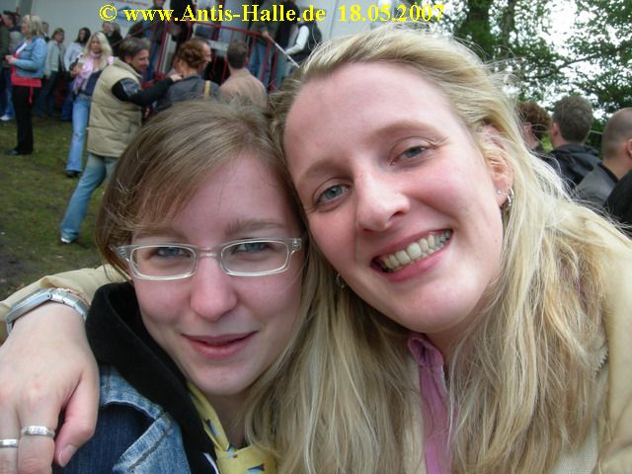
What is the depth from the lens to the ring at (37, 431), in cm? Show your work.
Opposite edges: (20, 430), (54, 432)
Actual size parallel to the image plane ~ 2.0 cm
Size in pixels = sqrt((54 - 20)**2 + (432 - 430)**2) = 34 px
Focal length ~ 660 px
Distance = focal length * actual size / size in pixels = 660 * 2.0 / 34 = 38.8 cm
